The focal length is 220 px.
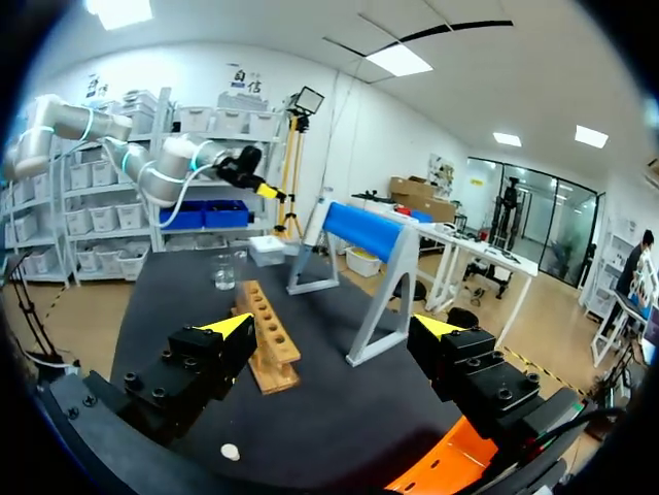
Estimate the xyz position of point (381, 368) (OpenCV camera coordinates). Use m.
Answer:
(0.093, 0.250, 0.366)

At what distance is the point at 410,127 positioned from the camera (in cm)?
342.0

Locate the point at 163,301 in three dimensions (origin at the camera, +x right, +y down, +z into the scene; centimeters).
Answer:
(-44.7, 15.9, 42.2)

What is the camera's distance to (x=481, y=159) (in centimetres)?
464.2

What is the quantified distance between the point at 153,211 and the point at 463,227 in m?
5.31

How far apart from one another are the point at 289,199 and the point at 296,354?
2.21m

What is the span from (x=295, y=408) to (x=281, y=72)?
2939mm

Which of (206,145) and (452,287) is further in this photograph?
(452,287)

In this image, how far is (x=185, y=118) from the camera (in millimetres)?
1284

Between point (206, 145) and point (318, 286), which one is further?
point (318, 286)

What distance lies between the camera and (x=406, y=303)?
0.41 m

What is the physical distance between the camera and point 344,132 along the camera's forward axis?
277.7cm

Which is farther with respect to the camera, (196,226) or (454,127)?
(454,127)

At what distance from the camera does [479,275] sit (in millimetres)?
2929

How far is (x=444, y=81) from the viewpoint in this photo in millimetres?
2057

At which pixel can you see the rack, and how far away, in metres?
[266, 334], 0.313 metres

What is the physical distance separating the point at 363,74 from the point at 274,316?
3.28 m

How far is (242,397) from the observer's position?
25.9 cm
